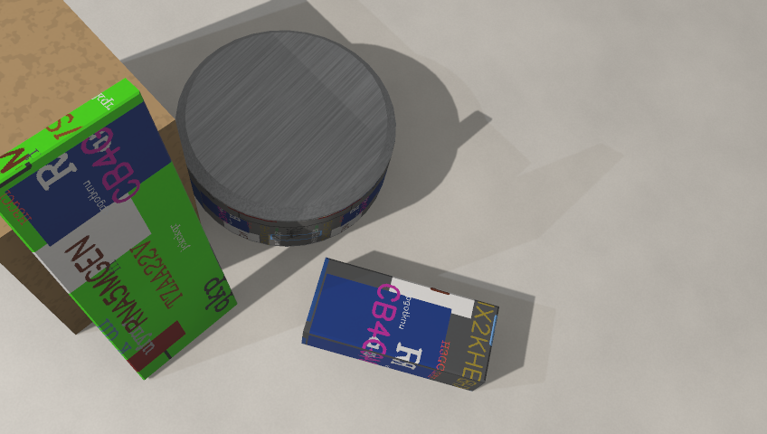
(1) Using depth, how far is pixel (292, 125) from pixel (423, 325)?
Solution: 9.0 centimetres
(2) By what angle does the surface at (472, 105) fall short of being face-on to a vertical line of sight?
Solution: 0°
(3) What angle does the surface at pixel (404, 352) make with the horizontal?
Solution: 1°
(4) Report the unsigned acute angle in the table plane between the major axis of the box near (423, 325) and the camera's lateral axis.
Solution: 14°
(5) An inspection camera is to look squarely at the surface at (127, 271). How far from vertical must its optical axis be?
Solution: 76°
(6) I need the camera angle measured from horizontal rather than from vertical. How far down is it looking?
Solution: 66°
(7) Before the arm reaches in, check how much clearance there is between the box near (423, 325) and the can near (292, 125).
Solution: 1.2 centimetres
